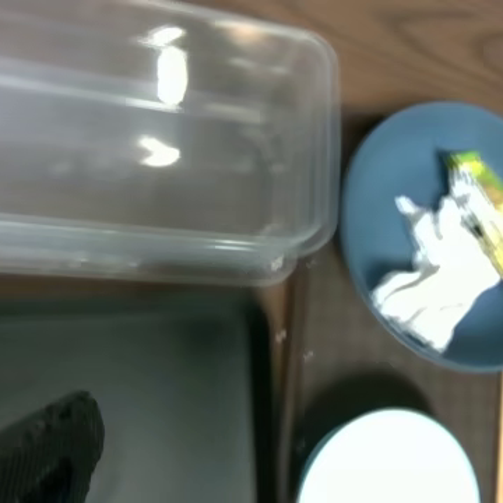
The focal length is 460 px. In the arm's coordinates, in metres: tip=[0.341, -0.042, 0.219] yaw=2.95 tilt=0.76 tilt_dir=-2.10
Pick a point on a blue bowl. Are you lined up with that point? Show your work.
Blue bowl: at (502, 334)
Where the gripper would land if lowered straight down: (205, 380)
Gap right in the picture ≈ 0.216 m
Gap up in the picture ≈ 0.034 m
Picture right, in the arm's axes = (cos(yaw), sin(yaw)) = (cos(2.95), sin(2.95)) = (-0.982, 0.190)
Picture up, in the arm's axes = (-sin(yaw), cos(yaw)) = (-0.190, -0.982)
Move = gap right × picture right + gap up × picture up = 0.216 × (-0.982, 0.190) + 0.034 × (-0.190, -0.982) = (-0.219, 0.008) m
New position = tip + move = (0.341, -0.042) + (-0.219, 0.008) = (0.122, -0.034) m
Distance to move = √((-0.219)² + 0.008²) = 0.219 m
Lined up (within 0.02 m)? 0.219 ≥ 0.02, so no
